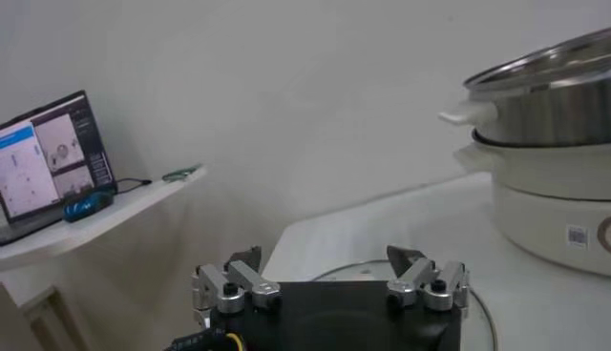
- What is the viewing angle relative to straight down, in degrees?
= 77
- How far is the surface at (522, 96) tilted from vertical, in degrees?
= 1
